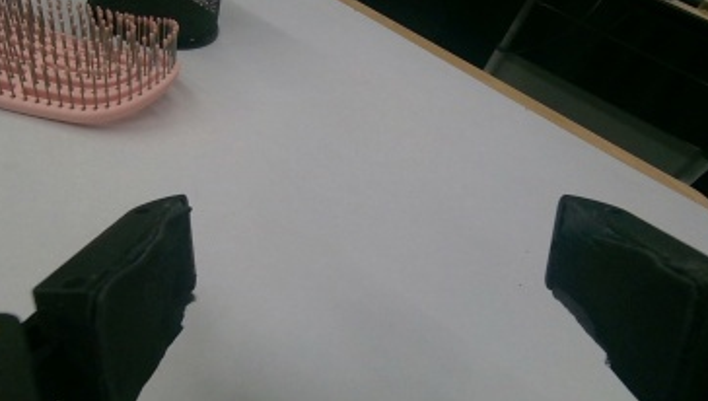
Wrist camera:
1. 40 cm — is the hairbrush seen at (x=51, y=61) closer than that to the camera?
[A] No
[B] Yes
B
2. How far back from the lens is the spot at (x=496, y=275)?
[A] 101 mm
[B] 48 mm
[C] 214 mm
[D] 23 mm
C
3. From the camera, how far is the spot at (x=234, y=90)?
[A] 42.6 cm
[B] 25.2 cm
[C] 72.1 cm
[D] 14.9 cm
B
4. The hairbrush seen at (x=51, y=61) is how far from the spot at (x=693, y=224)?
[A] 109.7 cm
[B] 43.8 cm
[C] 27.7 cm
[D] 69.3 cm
B
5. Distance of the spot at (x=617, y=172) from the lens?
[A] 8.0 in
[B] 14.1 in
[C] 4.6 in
B
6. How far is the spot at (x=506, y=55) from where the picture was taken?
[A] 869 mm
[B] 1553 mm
B
